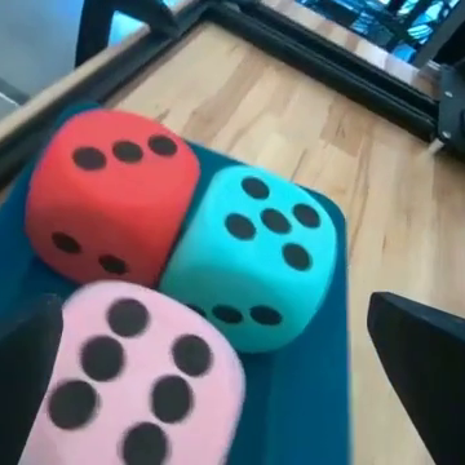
Question: Can you tell me if the red die at column 116, row 175 is too wide for a gripper that opens to 190 millimetres? Answer yes or no.
Answer: no

Question: For the red die at column 116, row 175, the stationary target, which direction must the tray at column 293, row 426 be moved horizontally in the image?
Answer: left

Question: Starting at the turquoise die at column 248, row 273 in the picture, would you move down or up to reach the tray at column 293, row 426?
Answer: down

Question: Which side of the image would the red die at column 116, row 175 move toward on its way to the turquoise die at column 248, row 273, the left or the right?
Answer: right

Question: Vertically in the frame, which direction is the turquoise die at column 248, row 273 from the red die at column 116, row 175: down or up?
Answer: down

Question: Toward the pink die at column 145, row 395 in the image: is the turquoise die at column 248, row 273 moved up or down?
Answer: down

Question: Which way along the image's horizontal axis does the tray at column 293, row 426 need to go to meet the pink die at column 145, row 395? Reply with left or right.
Answer: left

